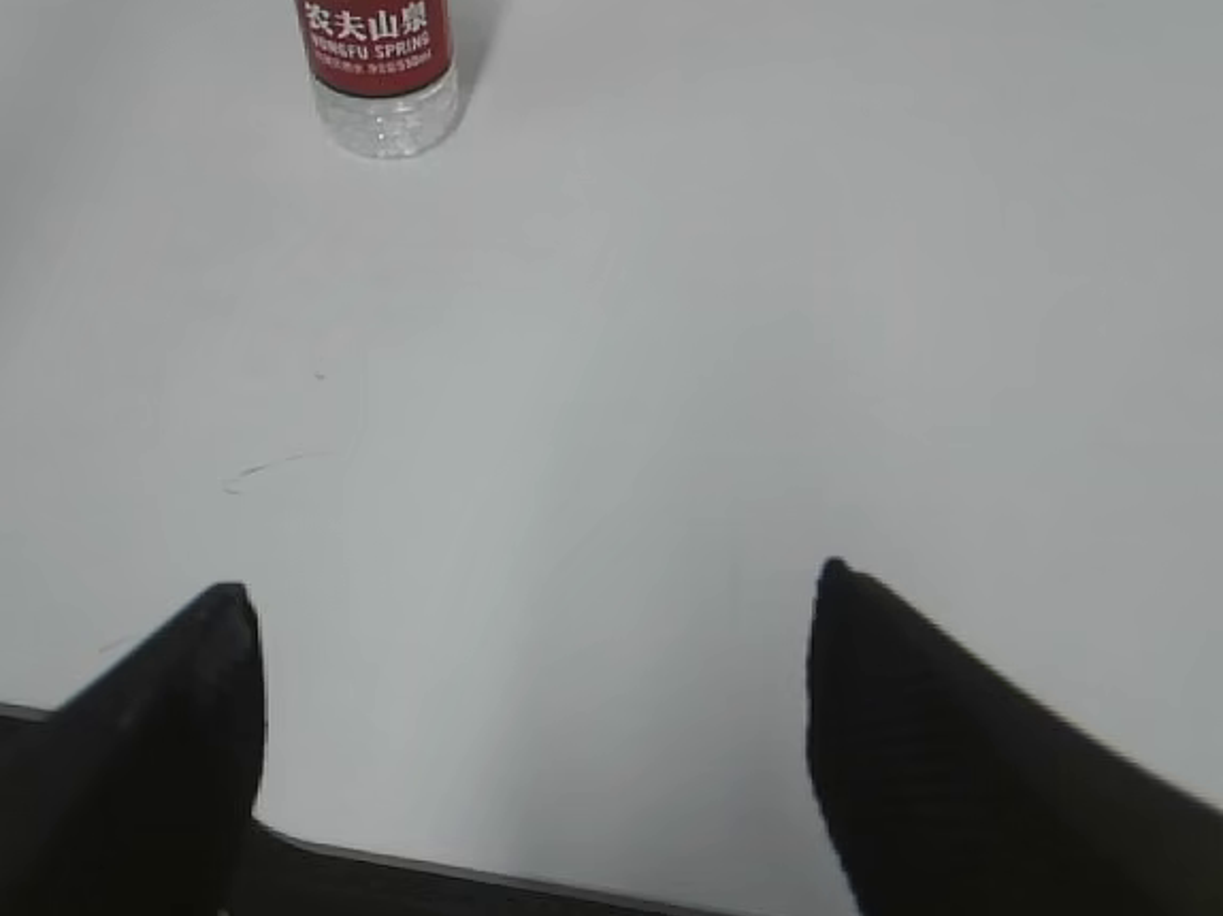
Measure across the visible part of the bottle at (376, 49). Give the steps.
Real span ≈ 5.8 cm
Endpoints: (307, 57), (449, 42)
Apparent span = √((449 - 307)² + (57 - 42)²) = 143 px
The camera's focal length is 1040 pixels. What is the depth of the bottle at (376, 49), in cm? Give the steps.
Distance from the camera = focal length · real span / apparent span = 1040 · 5.8 / 143 = 42.2 cm
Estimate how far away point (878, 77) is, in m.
0.501
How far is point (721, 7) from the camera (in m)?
0.529
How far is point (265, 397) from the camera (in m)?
0.399
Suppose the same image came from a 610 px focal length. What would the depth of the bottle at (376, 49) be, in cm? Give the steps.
Distance from the camera = focal length · real span / apparent span = 610 · 5.8 / 143 = 24.7 cm
